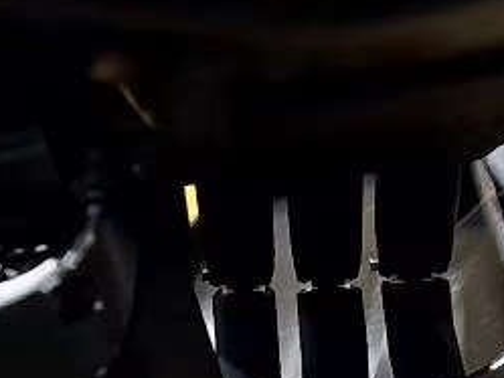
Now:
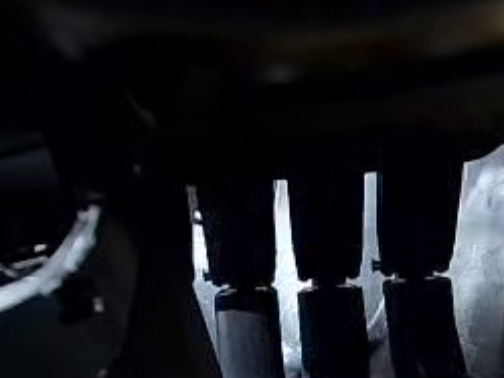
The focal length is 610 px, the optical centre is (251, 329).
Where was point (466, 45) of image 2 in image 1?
on the gripper
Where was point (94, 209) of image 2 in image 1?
on the gripper
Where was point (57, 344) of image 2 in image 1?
on the gripper
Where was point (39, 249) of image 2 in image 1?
on the gripper
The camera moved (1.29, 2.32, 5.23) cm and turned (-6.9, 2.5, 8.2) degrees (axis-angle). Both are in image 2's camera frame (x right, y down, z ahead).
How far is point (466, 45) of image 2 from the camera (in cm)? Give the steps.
Same point in image 1: it moves with the camera, so can't triangulate
Depth ≈ 5.1 cm
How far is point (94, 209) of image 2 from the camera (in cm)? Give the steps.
Same point in image 1: it moves with the camera, so can't triangulate
Depth ≈ 5.5 cm
